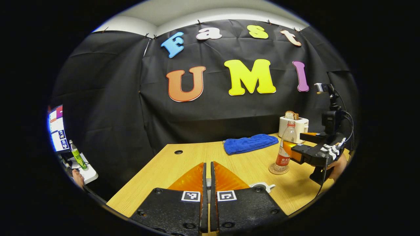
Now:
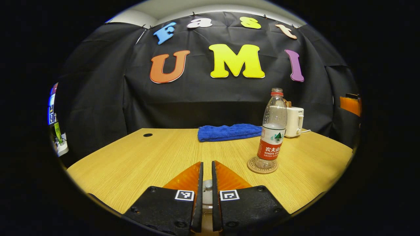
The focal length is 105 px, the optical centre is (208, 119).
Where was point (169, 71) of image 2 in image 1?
[188, 90]
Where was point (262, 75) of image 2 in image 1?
[274, 90]
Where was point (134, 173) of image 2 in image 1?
hidden
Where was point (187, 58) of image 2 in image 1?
[204, 75]
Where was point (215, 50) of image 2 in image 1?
[230, 67]
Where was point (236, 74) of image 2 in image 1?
[251, 91]
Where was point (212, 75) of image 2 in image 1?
[230, 93]
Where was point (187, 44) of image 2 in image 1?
[201, 59]
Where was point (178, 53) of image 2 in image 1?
[194, 69]
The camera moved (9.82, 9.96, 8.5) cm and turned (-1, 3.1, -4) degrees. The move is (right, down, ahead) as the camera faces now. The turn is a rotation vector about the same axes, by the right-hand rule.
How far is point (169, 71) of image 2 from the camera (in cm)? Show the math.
Match in image 1: (188, 90)
Lens distortion: too large to triangulate
Depth by eye ≈ 58.5 cm
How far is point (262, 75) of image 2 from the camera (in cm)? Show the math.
Match in image 1: (274, 90)
Lens distortion: too large to triangulate
Depth by eye ≈ 52.9 cm
